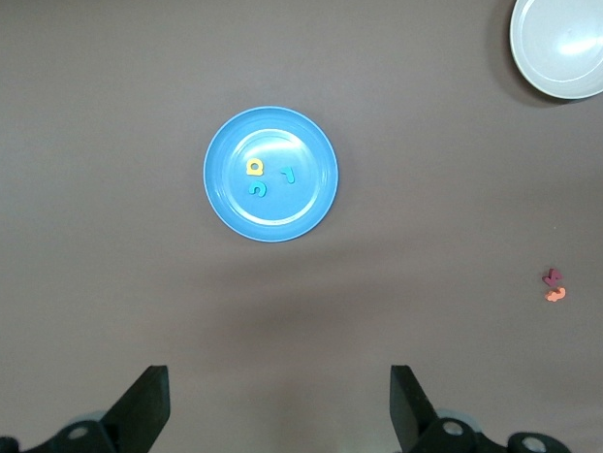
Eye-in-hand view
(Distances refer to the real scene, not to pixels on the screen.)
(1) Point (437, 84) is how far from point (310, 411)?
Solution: 0.57 m
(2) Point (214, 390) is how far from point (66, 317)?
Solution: 0.27 m
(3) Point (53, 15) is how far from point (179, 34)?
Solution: 0.18 m
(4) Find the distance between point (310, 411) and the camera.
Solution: 0.64 m
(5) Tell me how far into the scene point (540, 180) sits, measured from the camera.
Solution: 0.59 m
